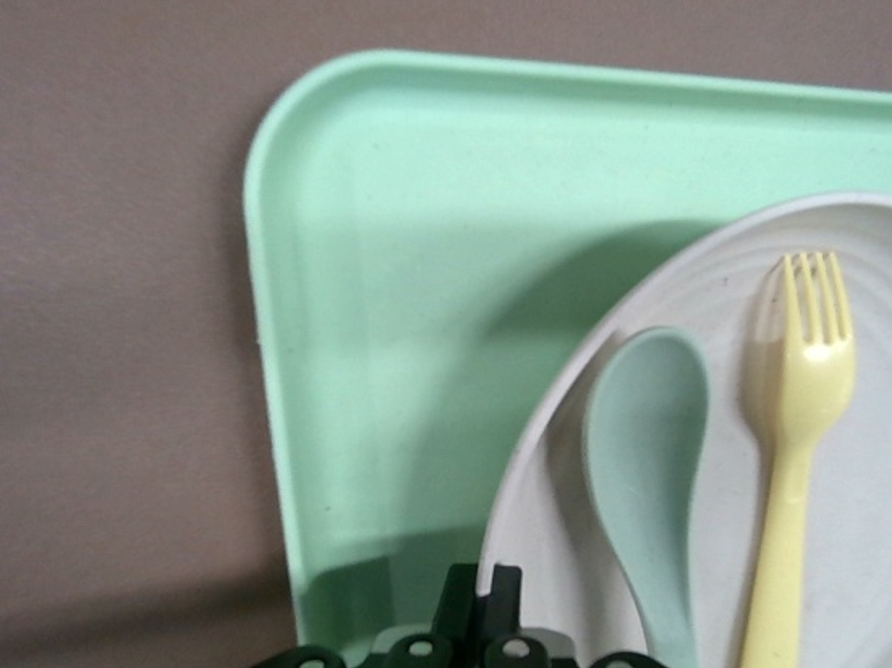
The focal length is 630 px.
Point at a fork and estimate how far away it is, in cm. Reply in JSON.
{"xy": [818, 363], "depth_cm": 18.2}
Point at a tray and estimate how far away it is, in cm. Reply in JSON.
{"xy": [450, 212], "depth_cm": 15.4}
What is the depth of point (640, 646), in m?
0.185
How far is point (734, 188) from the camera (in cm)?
18.8
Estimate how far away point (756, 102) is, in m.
0.177
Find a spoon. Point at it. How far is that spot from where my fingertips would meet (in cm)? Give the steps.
Where the fingertips would meet: at (483, 627), depth ≈ 16.4 cm
Spoon: at (649, 395), depth ≈ 15.9 cm
Ahead = object depth - fingertip depth = 15.9 - 16.4 = -0.5 cm
Right of the fingertips ≈ 4.2 cm
Down from the fingertips ≈ -6.1 cm
Straight-line distance = sqrt(ahead^2 + right^2 + down^2) = sqrt((-0.5)^2 + 4.2^2 + (-6.1)^2) = 7.4 cm
